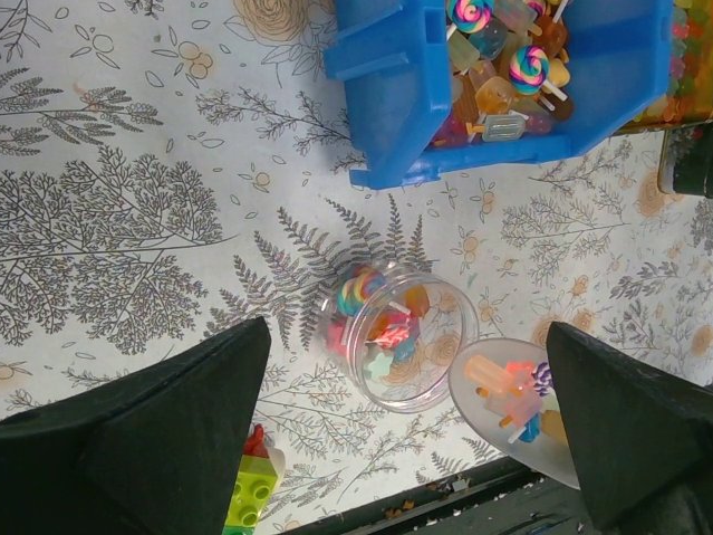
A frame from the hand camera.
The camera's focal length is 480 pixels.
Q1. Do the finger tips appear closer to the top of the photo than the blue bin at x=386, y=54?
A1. No.

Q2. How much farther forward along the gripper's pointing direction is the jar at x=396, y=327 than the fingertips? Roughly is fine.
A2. 9 centimetres in the pointing direction.

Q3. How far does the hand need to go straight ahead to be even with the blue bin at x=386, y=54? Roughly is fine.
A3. I'd say 12 centimetres.

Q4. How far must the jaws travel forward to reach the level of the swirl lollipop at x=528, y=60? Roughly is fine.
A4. 19 centimetres more.

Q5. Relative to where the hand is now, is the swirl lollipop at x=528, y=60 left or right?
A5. Right, no doubt.

